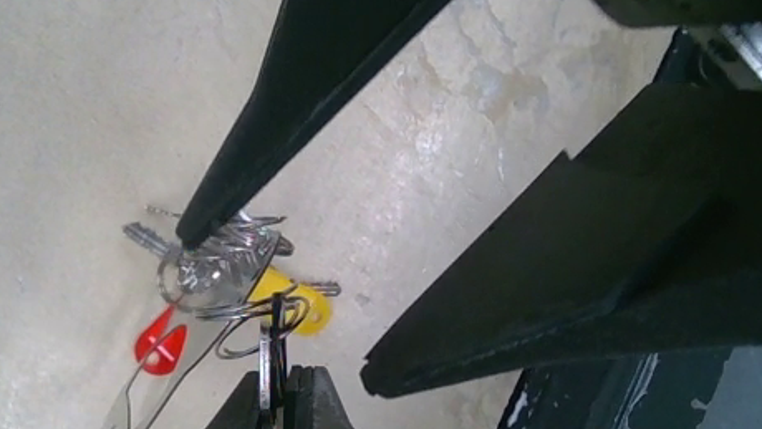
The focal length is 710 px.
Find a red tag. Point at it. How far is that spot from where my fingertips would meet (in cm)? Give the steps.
Where the fingertips would meet: pixel (288, 376), depth ≈ 14.8 cm
Red tag: pixel (163, 360), depth ≈ 31.7 cm
Ahead = object depth − fingertip depth = 31.7 − 14.8 = 16.9 cm
Right of the fingertips ≈ -6.5 cm
Down from the fingertips ≈ 2.1 cm
Total distance = √(ahead² + right² + down²) = √(16.9² + (-6.5)² + 2.1²) = 18.2 cm
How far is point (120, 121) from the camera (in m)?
0.308
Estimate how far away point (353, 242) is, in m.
0.341
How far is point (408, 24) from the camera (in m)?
0.079
